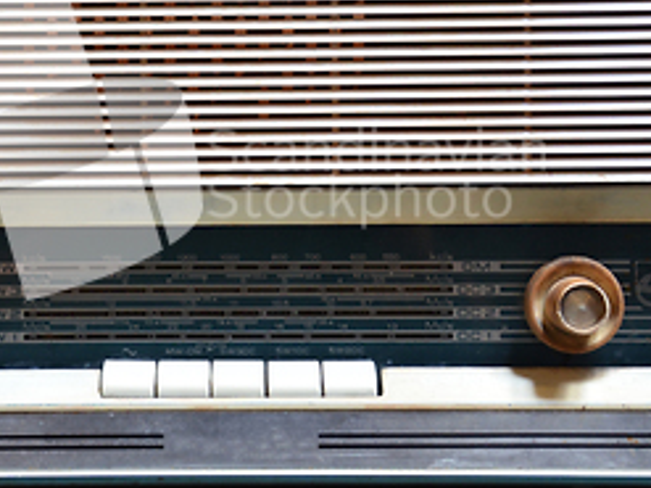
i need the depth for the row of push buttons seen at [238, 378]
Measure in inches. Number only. 18
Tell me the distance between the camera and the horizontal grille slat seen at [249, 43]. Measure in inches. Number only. 18
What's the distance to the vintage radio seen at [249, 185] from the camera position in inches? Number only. 18
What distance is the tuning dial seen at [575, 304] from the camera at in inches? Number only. 18
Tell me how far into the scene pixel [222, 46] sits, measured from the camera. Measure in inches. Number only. 18
